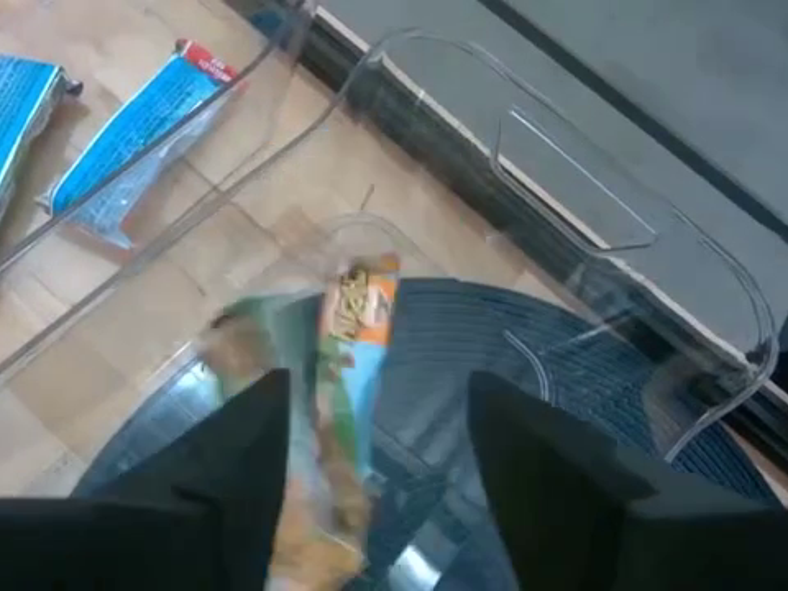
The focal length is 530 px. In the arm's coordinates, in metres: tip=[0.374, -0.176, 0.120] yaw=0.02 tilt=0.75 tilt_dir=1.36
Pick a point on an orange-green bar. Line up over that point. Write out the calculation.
Orange-green bar: pixel (353, 335)
Going straight down, the gripper lands at: (289, 451)
Gap right in the picture ≈ 0.025 m
Gap up in the picture ≈ 0.049 m
Picture right, in the arm's axes = (cos(yaw), sin(yaw)) = (cos(0.02), sin(0.02)) = (1.000, 0.020)
Picture up, in the arm's axes = (-sin(yaw), cos(yaw)) = (-0.020, 1.000)
Move = gap right · picture right + gap up · picture up = 0.025 · (1.000, 0.020) + 0.049 · (-0.020, 1.000) = (0.024, 0.050) m
Target = tip + move = (0.374, -0.176) + (0.024, 0.050) = (0.398, -0.126) m
Length of the move = √(0.024² + 0.050²) = 0.055 m
Lined up to begin with (within 0.02 m)? 0.055 ≥ 0.02, so no
